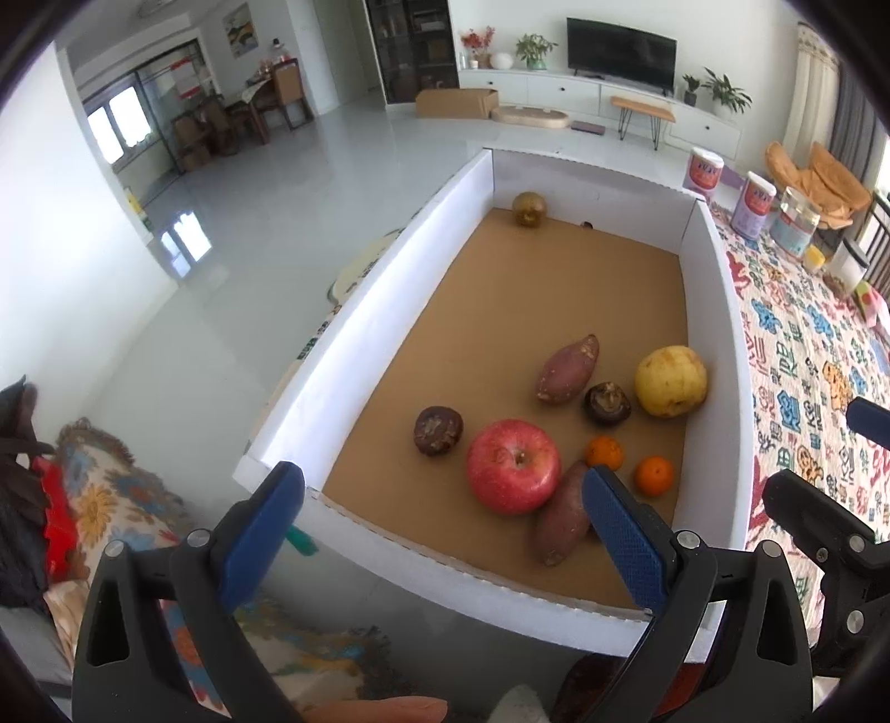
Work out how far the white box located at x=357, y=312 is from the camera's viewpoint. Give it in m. 0.245
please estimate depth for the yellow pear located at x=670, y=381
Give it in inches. 8.7
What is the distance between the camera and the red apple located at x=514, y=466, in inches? 8.2
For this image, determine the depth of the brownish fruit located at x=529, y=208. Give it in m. 0.399
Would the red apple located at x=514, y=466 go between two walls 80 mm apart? yes
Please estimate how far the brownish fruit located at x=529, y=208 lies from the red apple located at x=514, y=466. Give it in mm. 337
